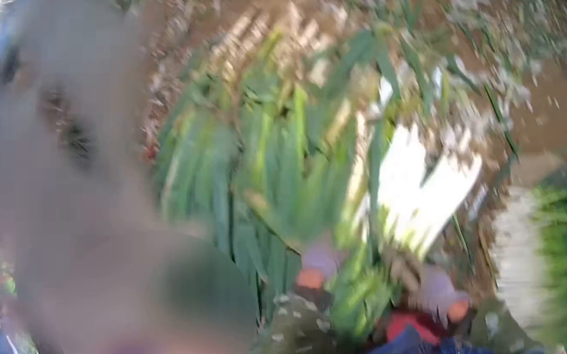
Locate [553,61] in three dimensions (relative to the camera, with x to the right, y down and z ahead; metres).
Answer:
(1.659, -0.744, 0.821)

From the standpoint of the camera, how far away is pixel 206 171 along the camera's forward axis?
0.562 meters

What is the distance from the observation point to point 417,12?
1.054 m

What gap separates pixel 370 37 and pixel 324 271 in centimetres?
68.9

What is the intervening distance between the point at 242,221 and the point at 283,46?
449 millimetres

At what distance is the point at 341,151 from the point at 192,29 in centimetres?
133.0

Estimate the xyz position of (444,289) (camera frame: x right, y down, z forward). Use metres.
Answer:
(0.289, 0.218, 0.385)

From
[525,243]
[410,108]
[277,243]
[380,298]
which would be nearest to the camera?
[380,298]

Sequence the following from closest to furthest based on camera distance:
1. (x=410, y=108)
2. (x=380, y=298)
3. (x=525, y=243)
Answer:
(x=380, y=298), (x=410, y=108), (x=525, y=243)

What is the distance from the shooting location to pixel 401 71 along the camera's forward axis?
2.115 feet

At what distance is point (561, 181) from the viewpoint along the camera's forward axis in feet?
2.768

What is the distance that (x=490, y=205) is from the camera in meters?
1.004

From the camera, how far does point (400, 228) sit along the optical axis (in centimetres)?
57.6

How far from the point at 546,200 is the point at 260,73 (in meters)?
1.536

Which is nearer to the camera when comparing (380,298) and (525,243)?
(380,298)

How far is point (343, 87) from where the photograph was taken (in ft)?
2.195

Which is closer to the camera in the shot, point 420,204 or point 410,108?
point 420,204

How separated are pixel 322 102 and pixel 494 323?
62.9cm

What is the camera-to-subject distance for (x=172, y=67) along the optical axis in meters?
1.403

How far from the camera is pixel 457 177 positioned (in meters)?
0.602

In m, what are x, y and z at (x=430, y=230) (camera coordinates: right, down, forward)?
(0.371, 0.144, 0.580)

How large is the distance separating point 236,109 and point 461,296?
1.975 ft
